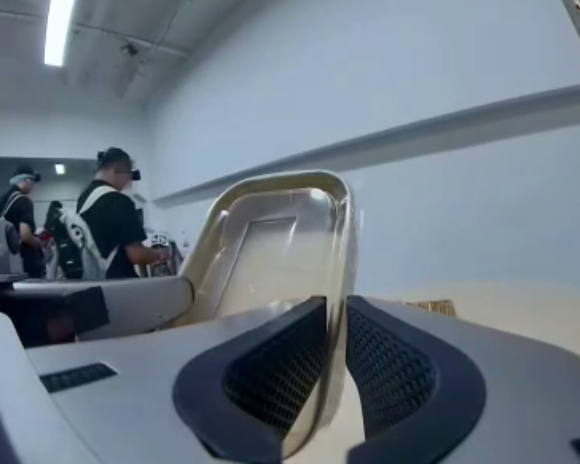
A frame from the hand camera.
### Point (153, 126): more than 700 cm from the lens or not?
No

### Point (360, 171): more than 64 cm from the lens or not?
Yes

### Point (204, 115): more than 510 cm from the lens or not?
No

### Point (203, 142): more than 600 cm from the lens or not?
No

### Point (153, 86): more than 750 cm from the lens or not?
No

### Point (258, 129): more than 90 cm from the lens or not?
Yes

